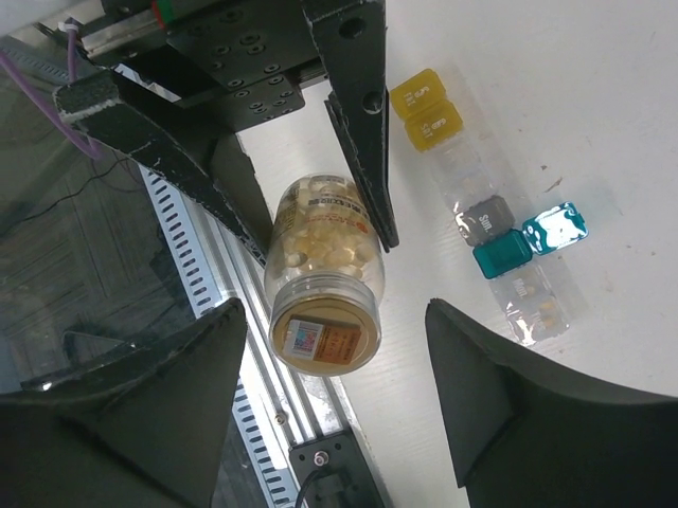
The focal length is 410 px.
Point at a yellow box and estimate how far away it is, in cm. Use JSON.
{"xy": [422, 90], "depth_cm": 32.9}
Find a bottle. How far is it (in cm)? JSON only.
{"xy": [323, 277], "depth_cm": 14.3}
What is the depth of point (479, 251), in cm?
32.0
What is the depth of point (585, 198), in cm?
31.6
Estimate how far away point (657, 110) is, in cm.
30.0
